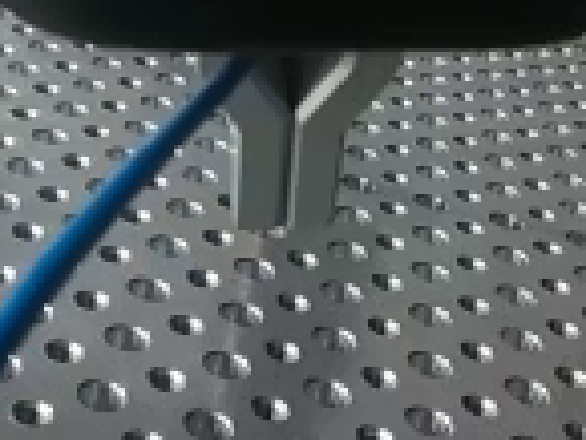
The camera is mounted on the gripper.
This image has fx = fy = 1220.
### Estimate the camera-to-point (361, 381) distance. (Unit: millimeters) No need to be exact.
248 millimetres, roughly.

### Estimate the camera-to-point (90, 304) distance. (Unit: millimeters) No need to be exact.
255 millimetres, roughly.

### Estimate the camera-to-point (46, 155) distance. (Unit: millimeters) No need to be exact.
304 millimetres, roughly.

